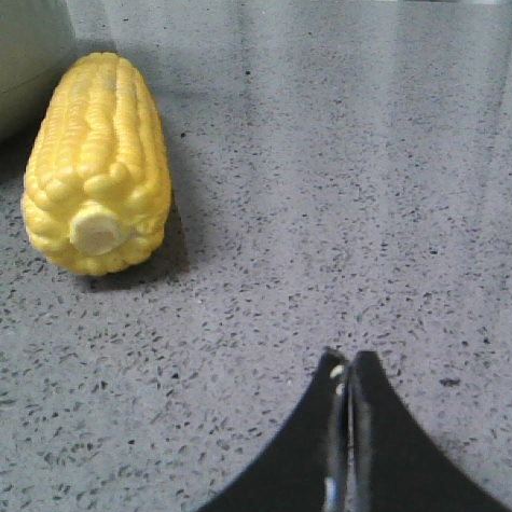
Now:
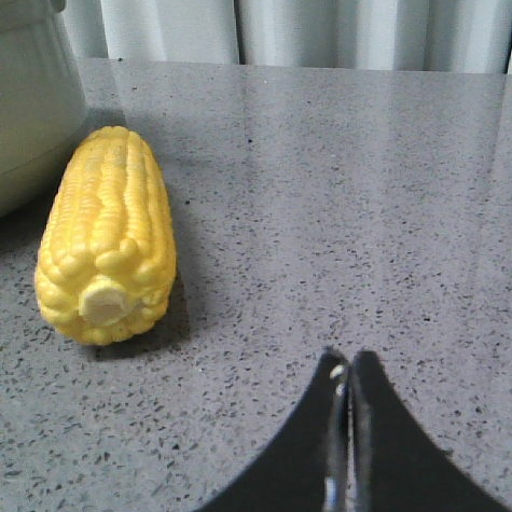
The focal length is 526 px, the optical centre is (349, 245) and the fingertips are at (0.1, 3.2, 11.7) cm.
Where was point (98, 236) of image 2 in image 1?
[86, 159]
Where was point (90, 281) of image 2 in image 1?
[79, 207]
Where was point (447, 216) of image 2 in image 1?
[456, 149]
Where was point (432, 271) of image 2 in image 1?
[439, 204]
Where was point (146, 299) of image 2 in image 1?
[139, 227]
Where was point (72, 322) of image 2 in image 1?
[64, 251]
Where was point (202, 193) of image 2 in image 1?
[198, 126]
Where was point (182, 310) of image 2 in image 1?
[180, 243]
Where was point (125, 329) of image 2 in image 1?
[119, 259]
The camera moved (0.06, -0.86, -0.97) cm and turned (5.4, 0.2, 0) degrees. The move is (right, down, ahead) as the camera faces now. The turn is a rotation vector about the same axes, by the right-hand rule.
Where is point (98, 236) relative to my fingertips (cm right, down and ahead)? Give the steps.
Match in image 1: (86, 159)
Lens distortion: small
Without the rotation = (86, 159) rotated by (-5.4, -0.2, 0) degrees = (87, 209)
Shift in y = 209 - 236 = -27 px
Pixels from centre = 209 - 245 = -36 px
Depth = (focal length * move down - pixels from centre * move ahead) / shift = (526 * (-0.86) - (-36) * (-0.97)) / (-27) = (-452.36 - 34.92) / (-27) = -487.28 / (-27) = 18.0 cm
Right of the camera = (x - centre x) * depth / focal length = (98 - 349) * 18.0 / 526 = -8.6 cm
Down from the camera = (y - centre y) * depth / focal length = (236 - 245) * 18.0 / 526 = -0.3 cm
From the fingertips = (right, down, depth) - fingertips = (-8.6, -0.3, 18.0) - (0.1, 3.2, 11.7) = (-8.7, -3.5, 6.3) cm
Between the fingers? no
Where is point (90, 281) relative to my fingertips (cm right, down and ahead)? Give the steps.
Match in image 1: (79, 207)
Lens distortion: small
Without the rotation = (79, 207) rotated by (-5.4, -0.2, 0) degrees = (77, 257)
Shift in y = 257 - 281 = -24 px
Pixels from centre = 257 - 245 = 12 px
Depth = (focal length * move down - pixels from centre * move ahead) / shift = (526 * (-0.86) - 12 * (-0.97)) / (-24) = (-452.36 - (-11.64)) / (-24) = -440.72 / (-24) = 18.4 cm
Right of the camera = (x - centre x) * depth / focal length = (90 - 349) * 18.4 / 526 = -9.1 cm
Down from the camera = (y - centre y) * depth / focal length = (281 - 245) * 18.4 / 526 = 1.3 cm
From the fingertips = (right, down, depth) - fingertips = (-9.1, 1.3, 18.4) - (0.1, 3.2, 11.7) = (-9.2, -1.9, 6.7) cm
Between the fingers? no
